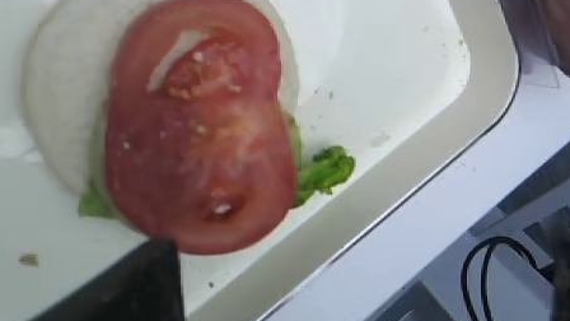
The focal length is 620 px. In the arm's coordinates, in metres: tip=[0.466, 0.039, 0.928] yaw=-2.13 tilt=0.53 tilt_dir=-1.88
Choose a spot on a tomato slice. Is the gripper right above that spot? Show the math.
Tomato slice: at (197, 121)
Spot straight below the gripper: (203, 149)
Offset right in the image ≈ -0.001 m
Offset up in the image ≈ 0.009 m
Image right, in the arm's axes = (cos(yaw), sin(yaw)) = (cos(-2.13), sin(-2.13)) = (-0.531, -0.848)
Image up, in the arm's axes = (-sin(yaw), cos(yaw)) = (0.848, -0.531)
Move = offset right × image right + offset up × image up = -0.001 × (-0.531, -0.848) + 0.009 × (0.848, -0.531) = (0.008, -0.004) m
New position = tip + move = (0.466, 0.039) + (0.008, -0.004) = (0.474, 0.035) m
Length of the move = √(0.008² + (-0.004)²) = 0.009 m
Lined up (within 0.02 m)? 0.009 < 0.02, so yes
